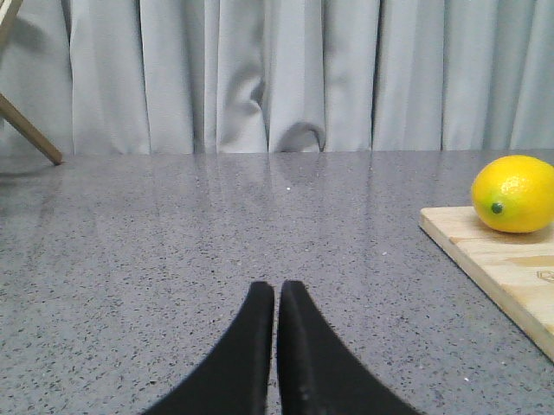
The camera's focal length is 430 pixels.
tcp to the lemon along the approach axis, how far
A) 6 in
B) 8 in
B

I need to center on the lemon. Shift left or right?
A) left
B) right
B

